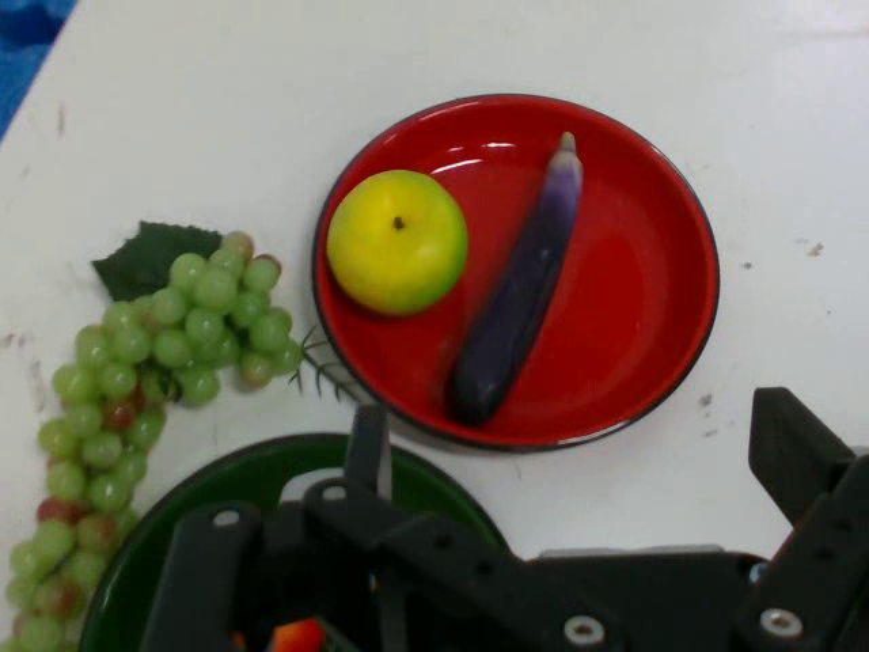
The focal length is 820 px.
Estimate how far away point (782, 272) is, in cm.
53.7
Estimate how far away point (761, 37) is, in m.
0.619
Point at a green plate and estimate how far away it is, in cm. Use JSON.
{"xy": [272, 476], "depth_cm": 45.2}
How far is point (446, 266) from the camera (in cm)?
46.8
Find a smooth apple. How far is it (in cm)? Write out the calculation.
Location: (398, 241)
Opposite edges: (347, 294), (448, 193)
Apparent span = sqrt((448 - 347)^2 + (294 - 193)^2) = 143 px
Real span ≈ 8.3 cm
Depth = focal length * real span / apparent span = 820 * 8.3 / 143 = 47.6 cm
